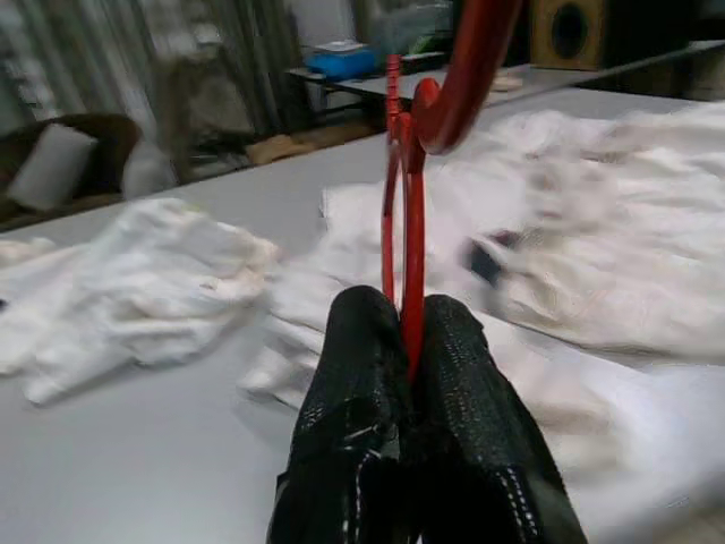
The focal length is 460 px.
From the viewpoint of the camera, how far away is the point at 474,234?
360mm

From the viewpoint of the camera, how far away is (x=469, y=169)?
0.466 m

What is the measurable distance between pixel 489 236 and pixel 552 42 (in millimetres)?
911

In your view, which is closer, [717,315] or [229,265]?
[717,315]

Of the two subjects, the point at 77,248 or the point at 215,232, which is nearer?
the point at 215,232

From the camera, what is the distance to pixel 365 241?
34.7cm

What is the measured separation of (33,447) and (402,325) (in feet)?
1.010

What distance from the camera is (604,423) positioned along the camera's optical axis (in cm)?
23.1

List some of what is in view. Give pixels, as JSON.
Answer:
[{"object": "red bar", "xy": [410, 261]}]

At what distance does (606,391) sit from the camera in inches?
9.93

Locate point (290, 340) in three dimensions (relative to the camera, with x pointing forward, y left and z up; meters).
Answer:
(0.273, 0.042, -0.041)

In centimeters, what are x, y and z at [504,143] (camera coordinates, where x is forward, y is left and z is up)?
(52.6, -16.5, 14.7)

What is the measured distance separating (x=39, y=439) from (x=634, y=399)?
1.158 ft

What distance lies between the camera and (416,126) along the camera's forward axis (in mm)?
73

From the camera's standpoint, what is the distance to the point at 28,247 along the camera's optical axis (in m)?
0.519

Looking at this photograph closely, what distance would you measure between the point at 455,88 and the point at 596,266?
31.0 cm

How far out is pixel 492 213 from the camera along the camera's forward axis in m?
0.380
